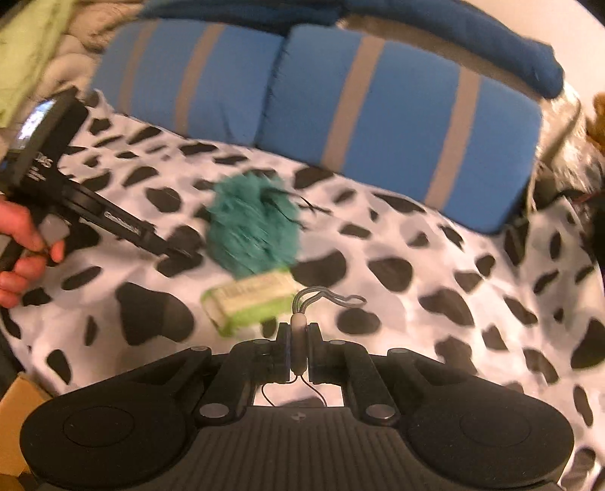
**Tell me the distance from the viewpoint to point <242, 107>. [meters] Roughly is fine. Leave out the unit.**
0.56

**Can you measure point <177, 126> to point <380, 163> in meters? Roughly is fine. Leave out the unit.**
0.50

**what is distance of point <426, 276> to the camera
[meters] Roughly is fine. Leave out the unit.**
0.37

**Depth of point <177, 126> from the viewer in meters? Roughly is fine. Leave out the unit.**
0.61

**Give me the depth of point <417, 45>. [meters] Roughly is fine. Leave out the unit.**
0.47

**Could you estimate how far point <446, 105> is from the camera in meters? Roughly is fine. Leave out the unit.**
0.43

**Which is at a greater distance from the camera, point <380, 163> or point <368, 287>?**
point <380, 163>

